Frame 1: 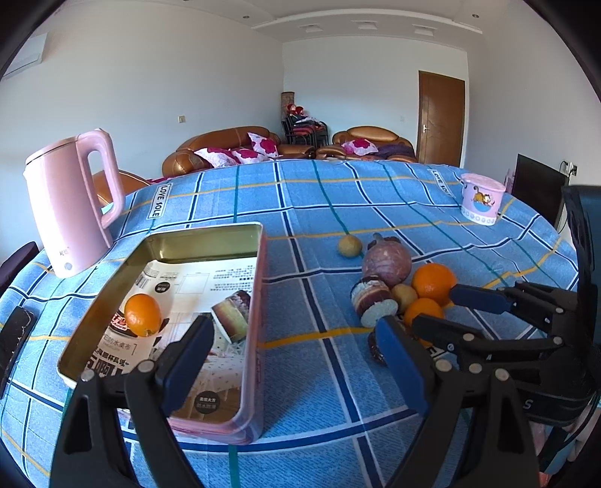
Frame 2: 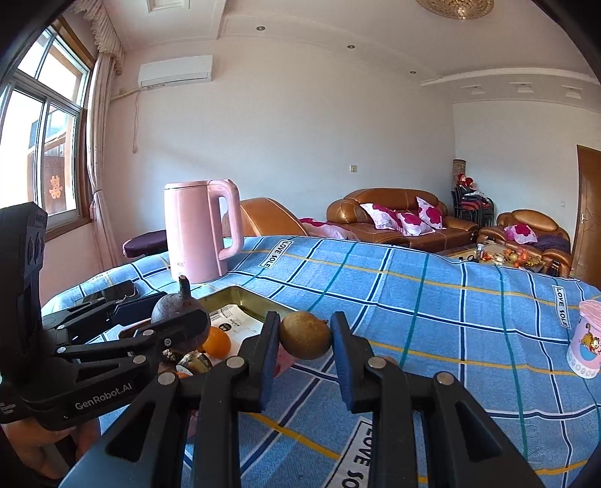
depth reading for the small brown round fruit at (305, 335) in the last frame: 0.10 meters
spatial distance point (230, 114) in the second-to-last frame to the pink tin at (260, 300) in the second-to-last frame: 3.46 meters
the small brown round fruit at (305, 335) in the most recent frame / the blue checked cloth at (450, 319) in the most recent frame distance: 0.29 meters
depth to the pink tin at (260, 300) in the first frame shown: 0.16 meters
